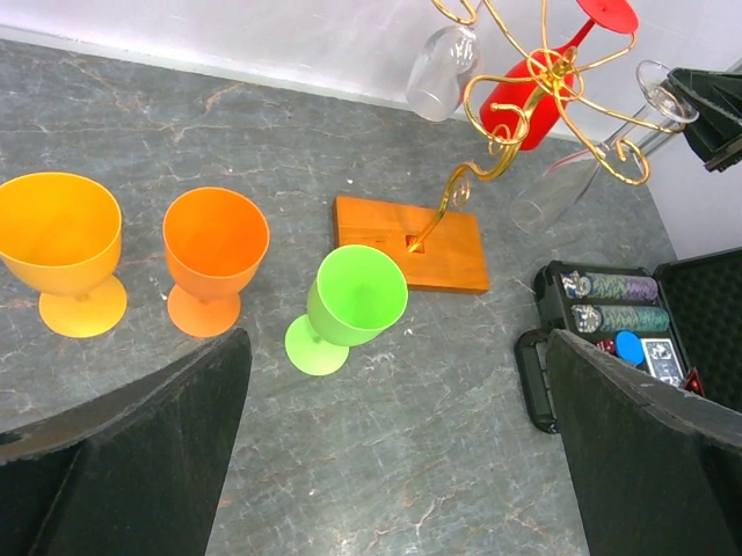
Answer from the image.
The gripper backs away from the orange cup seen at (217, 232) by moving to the right.
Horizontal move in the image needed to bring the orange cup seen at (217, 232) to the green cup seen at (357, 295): right.
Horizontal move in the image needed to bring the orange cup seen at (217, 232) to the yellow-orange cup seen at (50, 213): left.
